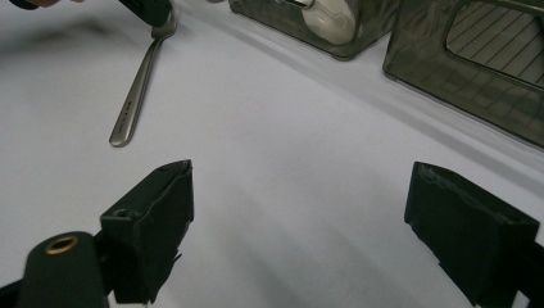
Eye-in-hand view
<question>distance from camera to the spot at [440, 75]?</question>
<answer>I'd say 16.5 cm.</answer>
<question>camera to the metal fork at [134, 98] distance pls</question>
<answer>The camera is 19.9 cm from the metal fork at [134, 98].</answer>
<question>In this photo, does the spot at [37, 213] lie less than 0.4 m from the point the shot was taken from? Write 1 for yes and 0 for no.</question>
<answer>1</answer>
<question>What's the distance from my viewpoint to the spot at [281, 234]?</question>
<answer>Somewhere near 13.1 cm.</answer>
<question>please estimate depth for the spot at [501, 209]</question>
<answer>Around 6.3 cm.</answer>
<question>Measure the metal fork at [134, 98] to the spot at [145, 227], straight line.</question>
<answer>Close to 16.3 cm.</answer>
